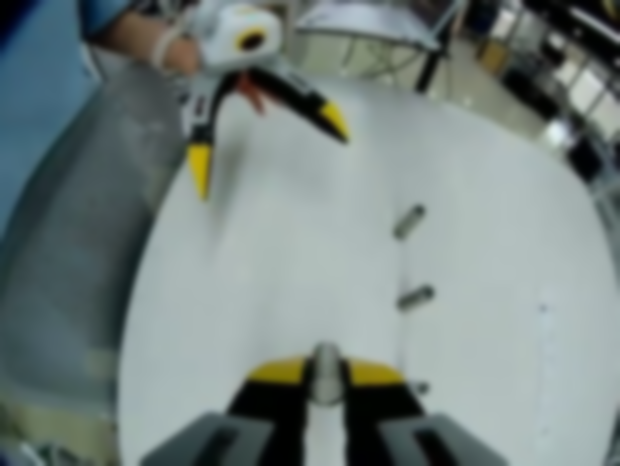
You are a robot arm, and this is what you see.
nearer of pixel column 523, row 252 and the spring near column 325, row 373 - the spring near column 325, row 373
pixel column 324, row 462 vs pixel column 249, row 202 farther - pixel column 249, row 202
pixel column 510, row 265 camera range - 27.8 centimetres
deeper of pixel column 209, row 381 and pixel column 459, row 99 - pixel column 459, row 99
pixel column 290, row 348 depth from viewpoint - 21.8 centimetres
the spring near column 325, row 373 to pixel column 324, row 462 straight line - 17.1 centimetres
